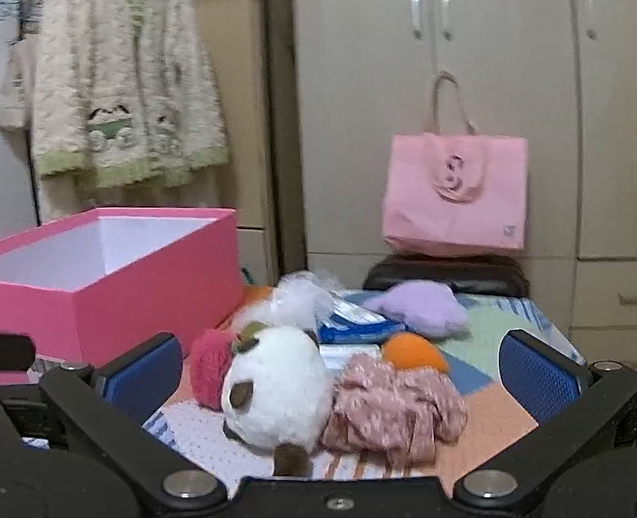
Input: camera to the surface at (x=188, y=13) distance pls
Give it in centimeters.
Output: 124.5 centimeters, roughly.
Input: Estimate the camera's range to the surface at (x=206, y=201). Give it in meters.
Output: The surface at (x=206, y=201) sits about 1.470 meters away.
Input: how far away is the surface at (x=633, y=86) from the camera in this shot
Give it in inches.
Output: The surface at (x=633, y=86) sits about 38.6 inches away.
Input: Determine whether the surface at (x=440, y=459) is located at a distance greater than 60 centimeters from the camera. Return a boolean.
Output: False
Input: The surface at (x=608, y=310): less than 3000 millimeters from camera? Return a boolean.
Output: True
